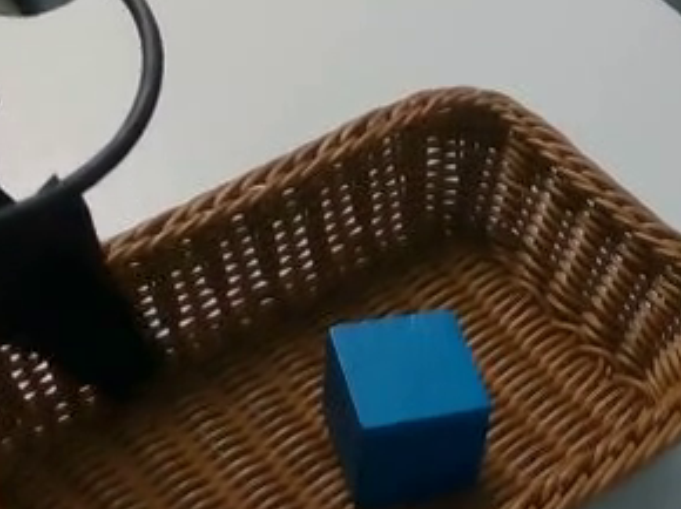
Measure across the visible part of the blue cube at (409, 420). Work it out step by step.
Actual size: about 7.2 cm
Edges: (393, 316), (422, 499)
Size in the image = sqrt((422 - 393)^2 + (499 - 316)^2) = 185 px
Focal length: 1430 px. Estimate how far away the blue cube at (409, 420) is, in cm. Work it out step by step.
Depth = focal length * actual size / size in the image = 1430 * 7.2 / 185 = 55.7 cm
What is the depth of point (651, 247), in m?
0.578
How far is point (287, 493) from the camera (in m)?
0.551
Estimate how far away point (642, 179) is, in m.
0.696
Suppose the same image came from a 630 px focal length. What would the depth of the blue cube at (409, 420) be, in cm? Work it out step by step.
Depth = focal length * actual size / size in the image = 630 * 7.2 / 185 = 24.5 cm
